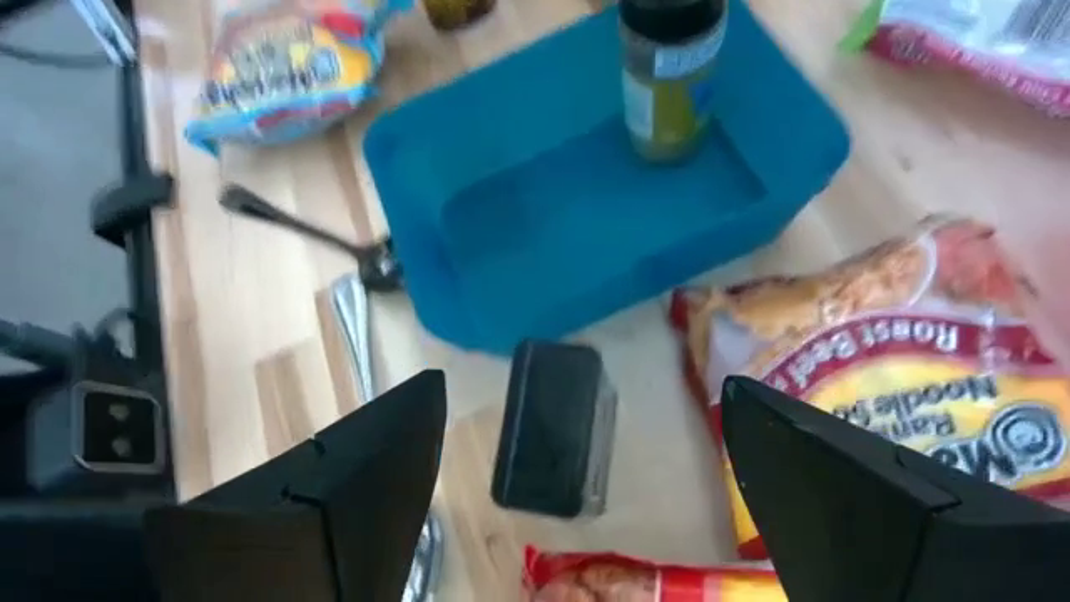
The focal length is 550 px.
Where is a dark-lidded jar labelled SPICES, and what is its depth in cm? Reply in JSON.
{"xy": [671, 27], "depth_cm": 21.3}
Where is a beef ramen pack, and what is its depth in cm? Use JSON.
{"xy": [890, 336], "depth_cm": 20.0}
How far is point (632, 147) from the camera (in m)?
0.303
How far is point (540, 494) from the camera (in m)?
0.163
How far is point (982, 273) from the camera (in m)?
0.202
